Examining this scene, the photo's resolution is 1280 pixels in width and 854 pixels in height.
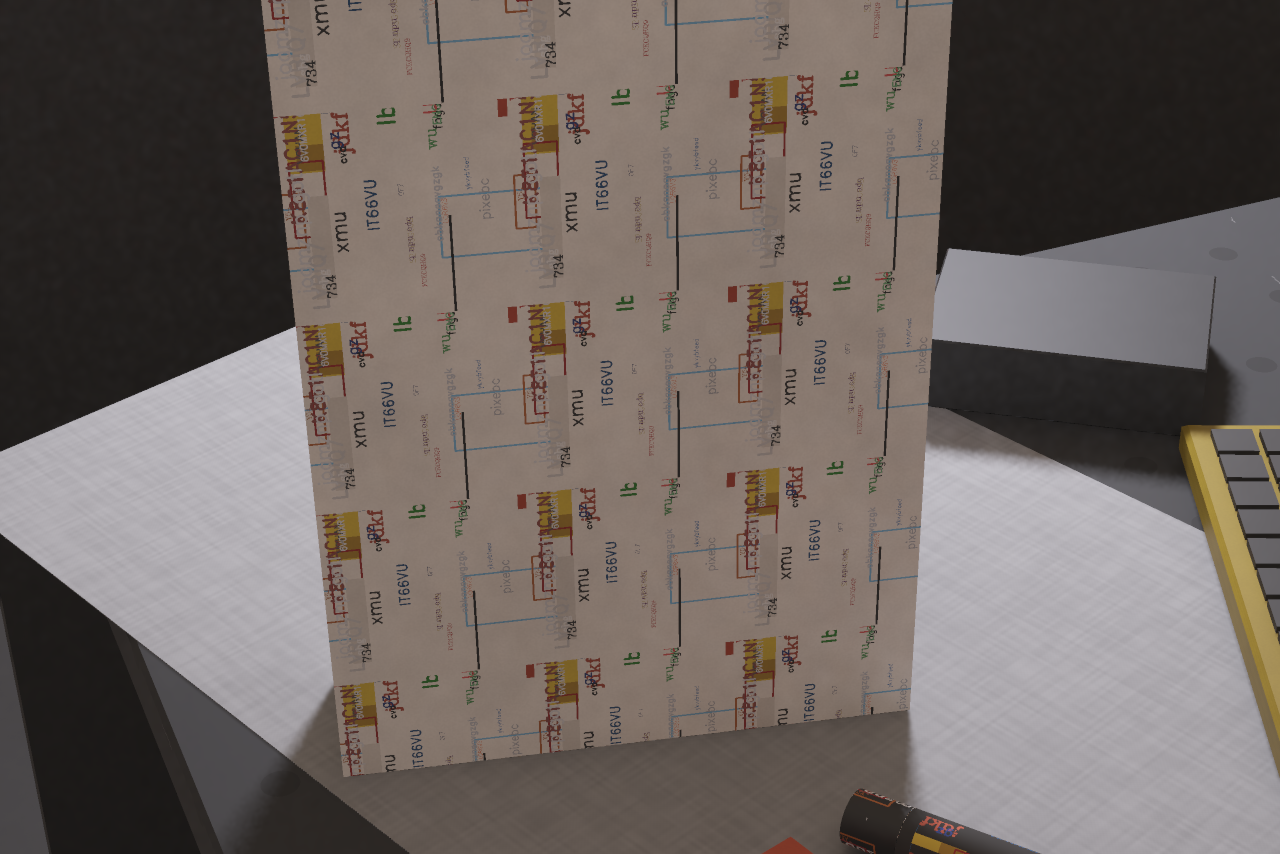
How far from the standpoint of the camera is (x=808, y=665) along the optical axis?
770 millimetres

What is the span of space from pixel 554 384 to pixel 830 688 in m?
0.157

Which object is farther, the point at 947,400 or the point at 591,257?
the point at 947,400

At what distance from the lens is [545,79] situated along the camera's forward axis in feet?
2.115

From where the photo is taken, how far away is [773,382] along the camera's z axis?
70.9cm

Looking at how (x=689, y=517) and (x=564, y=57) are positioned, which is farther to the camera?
(x=689, y=517)

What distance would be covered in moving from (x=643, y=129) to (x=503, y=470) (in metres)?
0.119

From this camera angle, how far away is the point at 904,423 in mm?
725

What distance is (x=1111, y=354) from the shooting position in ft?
3.045

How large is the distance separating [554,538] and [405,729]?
0.283ft

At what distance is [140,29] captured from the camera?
1.184 meters

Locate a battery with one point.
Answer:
[912,830]

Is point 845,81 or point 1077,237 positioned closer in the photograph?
point 845,81

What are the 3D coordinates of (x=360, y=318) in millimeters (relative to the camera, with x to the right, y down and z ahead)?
(-82, -32, 674)

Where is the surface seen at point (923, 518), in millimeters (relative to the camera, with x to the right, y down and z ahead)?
(109, 35, 887)

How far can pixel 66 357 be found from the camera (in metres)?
1.257

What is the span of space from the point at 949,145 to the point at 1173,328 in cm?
50.2

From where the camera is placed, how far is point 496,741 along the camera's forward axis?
0.764m
